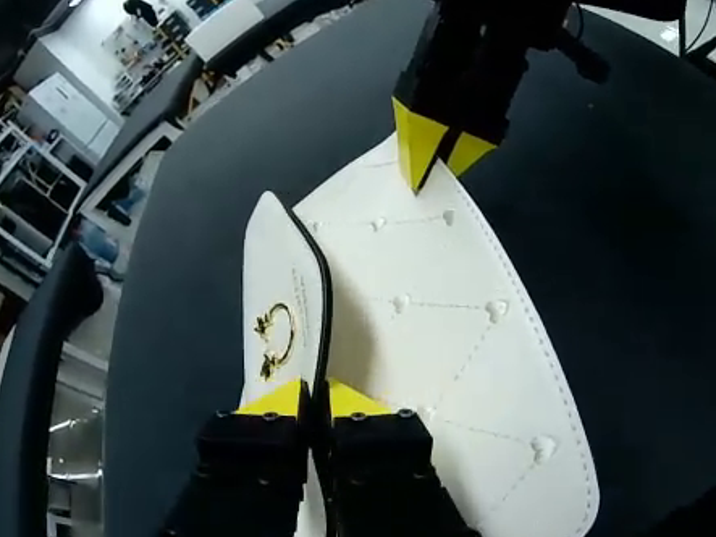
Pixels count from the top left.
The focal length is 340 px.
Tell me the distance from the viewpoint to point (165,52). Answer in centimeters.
Approx. 353 cm.

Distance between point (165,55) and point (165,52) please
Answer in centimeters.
Approx. 5 cm.

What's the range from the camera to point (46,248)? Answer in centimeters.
Approx. 213 cm.

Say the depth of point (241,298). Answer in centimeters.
Approx. 27 cm.

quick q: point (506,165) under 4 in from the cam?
No.

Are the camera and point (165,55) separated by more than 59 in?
Yes.

